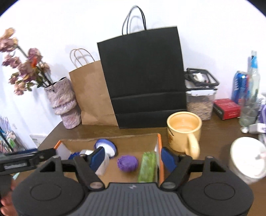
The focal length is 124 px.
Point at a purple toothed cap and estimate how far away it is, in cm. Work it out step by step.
Position in the image: (127, 163)
Edge pixels: (117, 165), (138, 161)
Size in pixels = sqrt((138 - 117)**2 + (165 - 161)**2) = 21 px
Physical size ~ 5.5 cm
Distance from the camera = focal length * physical size / size in pixels = 124 * 5.5 / 21 = 32.5 cm
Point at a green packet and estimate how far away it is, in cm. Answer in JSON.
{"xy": [147, 167], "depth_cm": 27.3}
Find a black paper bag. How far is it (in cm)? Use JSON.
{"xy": [144, 79], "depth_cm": 35.8}
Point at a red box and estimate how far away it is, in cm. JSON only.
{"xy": [227, 109], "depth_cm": 35.7}
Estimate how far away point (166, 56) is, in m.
0.303
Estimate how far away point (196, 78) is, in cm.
33.9
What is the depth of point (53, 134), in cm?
56.3
